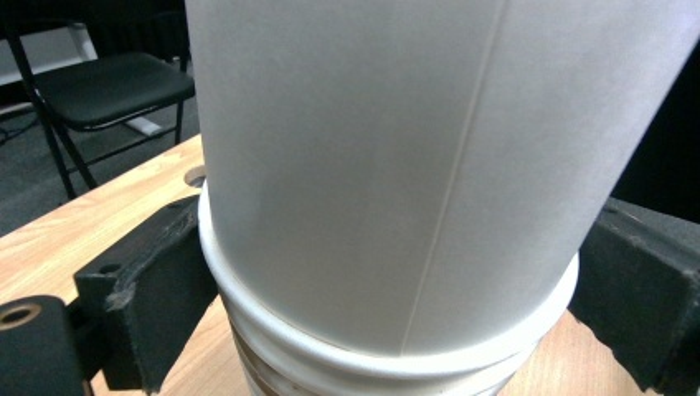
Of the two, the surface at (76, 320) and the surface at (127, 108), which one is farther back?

The surface at (127, 108).

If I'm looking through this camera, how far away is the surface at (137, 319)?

About 6.2 cm.

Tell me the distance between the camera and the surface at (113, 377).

About 6.5 cm.

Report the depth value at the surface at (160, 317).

About 6.9 cm.

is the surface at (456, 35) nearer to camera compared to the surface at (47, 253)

Yes.

